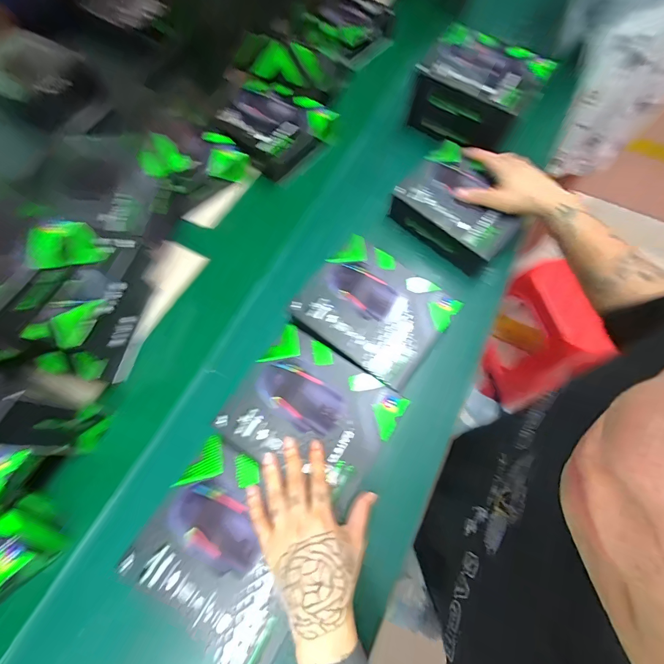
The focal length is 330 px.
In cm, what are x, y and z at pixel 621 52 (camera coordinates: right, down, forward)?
(53.3, -51.6, 61.1)

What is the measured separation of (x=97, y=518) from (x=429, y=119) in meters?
0.800

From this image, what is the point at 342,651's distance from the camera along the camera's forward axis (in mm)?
282

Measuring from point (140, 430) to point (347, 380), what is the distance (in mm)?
331

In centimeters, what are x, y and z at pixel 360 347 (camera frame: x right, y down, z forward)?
(3.7, 2.0, 42.8)

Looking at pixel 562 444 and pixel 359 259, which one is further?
pixel 359 259

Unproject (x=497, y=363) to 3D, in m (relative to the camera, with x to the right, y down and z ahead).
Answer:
(0.516, 0.097, 1.035)

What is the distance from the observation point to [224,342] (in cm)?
55.2

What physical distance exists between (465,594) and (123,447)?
0.464 m

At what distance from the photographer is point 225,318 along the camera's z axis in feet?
1.812

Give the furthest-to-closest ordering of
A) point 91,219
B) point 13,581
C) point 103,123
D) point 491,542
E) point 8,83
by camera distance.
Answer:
point 103,123 > point 8,83 > point 91,219 > point 13,581 > point 491,542

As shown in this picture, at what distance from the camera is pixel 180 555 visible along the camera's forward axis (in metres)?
0.345

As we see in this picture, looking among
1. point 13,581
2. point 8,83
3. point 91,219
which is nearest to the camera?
point 13,581

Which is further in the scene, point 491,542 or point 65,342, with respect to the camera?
point 65,342

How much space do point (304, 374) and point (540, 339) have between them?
30.37 inches

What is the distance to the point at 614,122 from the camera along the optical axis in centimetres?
69.4

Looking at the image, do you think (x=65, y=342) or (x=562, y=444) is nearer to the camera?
(x=562, y=444)

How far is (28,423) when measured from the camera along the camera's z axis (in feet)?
1.110

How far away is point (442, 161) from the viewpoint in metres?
0.542

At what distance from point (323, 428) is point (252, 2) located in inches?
41.14

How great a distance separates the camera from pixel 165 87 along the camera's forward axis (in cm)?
79.1

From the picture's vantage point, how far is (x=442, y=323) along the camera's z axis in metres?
0.443

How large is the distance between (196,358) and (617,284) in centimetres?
60.9
